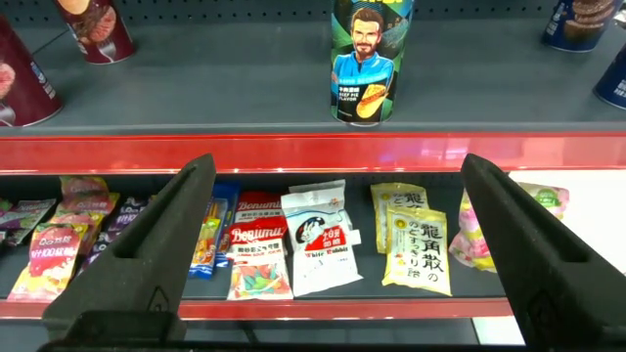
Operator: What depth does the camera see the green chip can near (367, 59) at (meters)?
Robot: 0.271
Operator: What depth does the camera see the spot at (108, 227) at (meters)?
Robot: 0.747
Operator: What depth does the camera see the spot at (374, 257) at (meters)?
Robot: 0.692
